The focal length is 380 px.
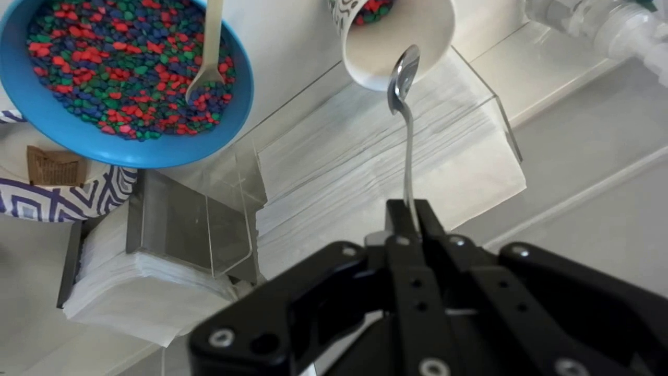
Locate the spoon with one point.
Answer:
(408, 152)

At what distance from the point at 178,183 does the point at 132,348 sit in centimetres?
44.3

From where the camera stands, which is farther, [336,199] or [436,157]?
[336,199]

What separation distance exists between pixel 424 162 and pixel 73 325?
0.660 meters

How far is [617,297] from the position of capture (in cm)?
9.7

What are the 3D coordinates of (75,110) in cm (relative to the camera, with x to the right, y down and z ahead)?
(-22.1, -6.7, 32.5)

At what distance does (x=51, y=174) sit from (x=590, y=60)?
1.851 ft

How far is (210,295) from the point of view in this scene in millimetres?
435

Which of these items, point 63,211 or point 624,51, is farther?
point 63,211

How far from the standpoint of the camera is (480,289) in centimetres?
9.5

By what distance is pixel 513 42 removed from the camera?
0.444 metres

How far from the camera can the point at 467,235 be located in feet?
1.270

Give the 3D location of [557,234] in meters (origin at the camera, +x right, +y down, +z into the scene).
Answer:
(0.198, 0.040, 0.343)

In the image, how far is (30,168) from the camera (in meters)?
0.394

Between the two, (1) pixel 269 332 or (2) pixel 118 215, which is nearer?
(1) pixel 269 332

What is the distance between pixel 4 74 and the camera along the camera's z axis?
268mm

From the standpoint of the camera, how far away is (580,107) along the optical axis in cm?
38.0

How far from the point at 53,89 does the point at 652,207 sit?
49.6cm
